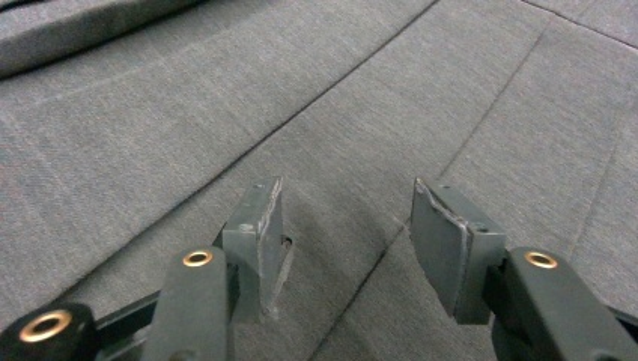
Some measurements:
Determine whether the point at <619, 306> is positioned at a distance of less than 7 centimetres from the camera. no
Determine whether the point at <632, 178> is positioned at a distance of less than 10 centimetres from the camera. no
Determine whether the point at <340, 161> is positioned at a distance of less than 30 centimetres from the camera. yes
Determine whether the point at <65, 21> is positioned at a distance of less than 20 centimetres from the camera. yes
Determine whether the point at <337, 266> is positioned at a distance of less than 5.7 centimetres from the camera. no
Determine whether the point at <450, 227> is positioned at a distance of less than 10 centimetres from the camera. yes
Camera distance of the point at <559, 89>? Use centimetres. 15.6 centimetres
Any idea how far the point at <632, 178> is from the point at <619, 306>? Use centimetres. 5.7 centimetres
